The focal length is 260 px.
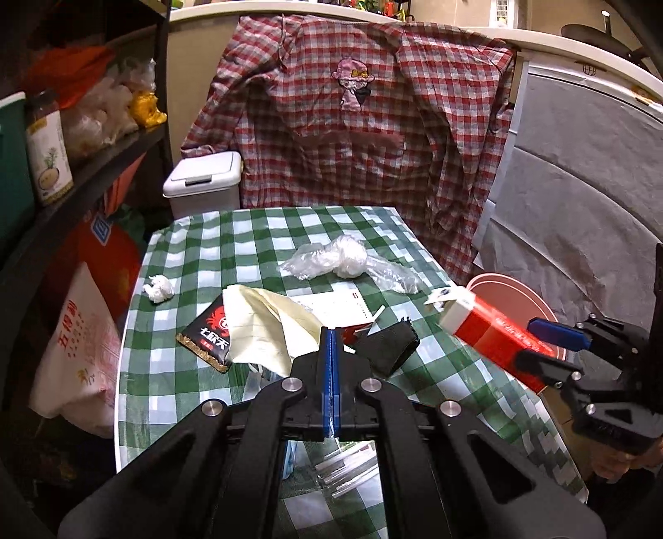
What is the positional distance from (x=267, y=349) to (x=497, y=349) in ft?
0.509

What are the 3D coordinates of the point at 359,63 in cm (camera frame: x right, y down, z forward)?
(7.0, -53.4, 49.8)

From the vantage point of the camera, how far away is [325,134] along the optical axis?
0.642m

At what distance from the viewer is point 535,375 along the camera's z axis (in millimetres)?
119

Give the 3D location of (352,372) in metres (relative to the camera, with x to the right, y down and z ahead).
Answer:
(0.007, 0.038, 0.089)

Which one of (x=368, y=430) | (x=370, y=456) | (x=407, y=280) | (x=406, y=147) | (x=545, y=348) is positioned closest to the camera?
(x=368, y=430)

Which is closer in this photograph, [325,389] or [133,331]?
[325,389]

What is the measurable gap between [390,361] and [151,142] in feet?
2.184

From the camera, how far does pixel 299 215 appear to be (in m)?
0.455

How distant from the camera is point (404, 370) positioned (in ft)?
0.817

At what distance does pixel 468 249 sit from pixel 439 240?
115 mm

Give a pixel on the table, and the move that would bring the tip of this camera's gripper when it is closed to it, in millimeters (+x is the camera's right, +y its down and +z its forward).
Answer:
(199,249), offset (-204, -67, 225)

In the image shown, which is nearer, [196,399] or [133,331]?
[196,399]

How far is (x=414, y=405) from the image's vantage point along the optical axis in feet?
0.235

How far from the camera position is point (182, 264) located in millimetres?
327

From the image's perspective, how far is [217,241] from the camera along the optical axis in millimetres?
375

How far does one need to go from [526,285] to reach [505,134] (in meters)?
0.358

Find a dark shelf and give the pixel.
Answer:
[124, 149]

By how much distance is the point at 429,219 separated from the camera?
0.677 metres
